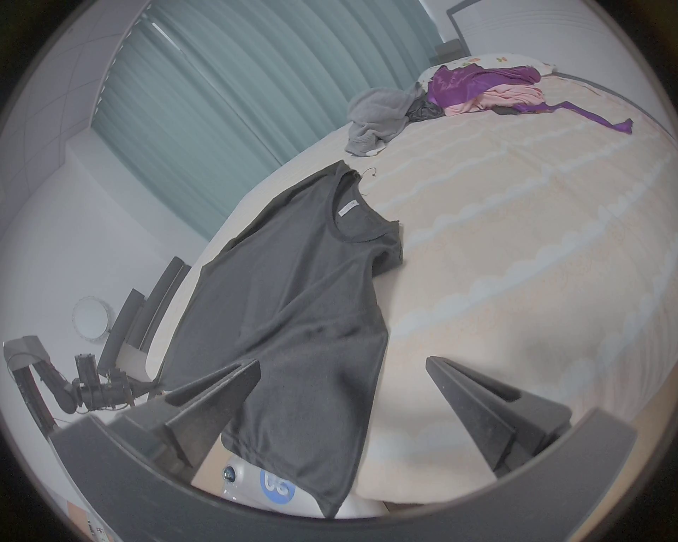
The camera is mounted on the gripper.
(1) Which is further off, the point at (365, 401) or the point at (262, 155)?
Solution: The point at (262, 155)
(2) is the point at (495, 177) closer than 10 cm to the camera
Solution: No
(3) What's the z-distance of the point at (319, 179) from the camera?
Solution: Around 36.9 cm
(4) Compared with the point at (292, 342), is the point at (172, 230) closer to the camera?
Solution: No
